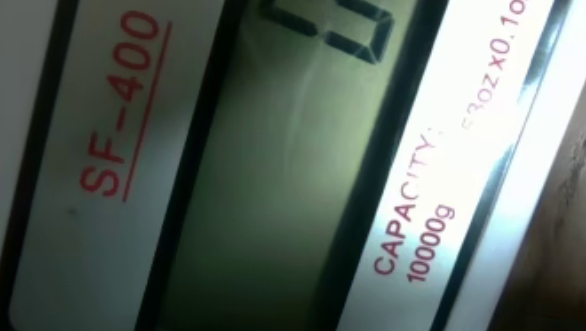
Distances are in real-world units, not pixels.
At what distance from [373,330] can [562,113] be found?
0.038 metres

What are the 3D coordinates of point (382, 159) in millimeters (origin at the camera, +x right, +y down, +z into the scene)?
(11, -1, 72)

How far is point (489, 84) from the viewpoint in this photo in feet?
0.229

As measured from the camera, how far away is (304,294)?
0.249ft

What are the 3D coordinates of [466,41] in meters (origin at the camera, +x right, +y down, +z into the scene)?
(0.021, -0.015, 0.069)

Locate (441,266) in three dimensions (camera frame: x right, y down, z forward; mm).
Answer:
(20, 13, 74)

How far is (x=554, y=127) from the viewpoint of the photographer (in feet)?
0.232

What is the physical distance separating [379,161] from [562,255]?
0.038 meters

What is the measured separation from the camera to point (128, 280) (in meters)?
0.076

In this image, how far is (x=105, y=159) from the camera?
0.073 m

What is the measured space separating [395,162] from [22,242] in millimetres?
46

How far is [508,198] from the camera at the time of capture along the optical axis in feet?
0.237

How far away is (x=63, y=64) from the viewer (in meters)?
0.071

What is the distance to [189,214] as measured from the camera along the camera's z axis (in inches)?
2.94

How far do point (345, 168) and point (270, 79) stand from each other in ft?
0.046

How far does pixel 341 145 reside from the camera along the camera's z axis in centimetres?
7.2

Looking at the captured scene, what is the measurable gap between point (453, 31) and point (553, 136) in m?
0.019
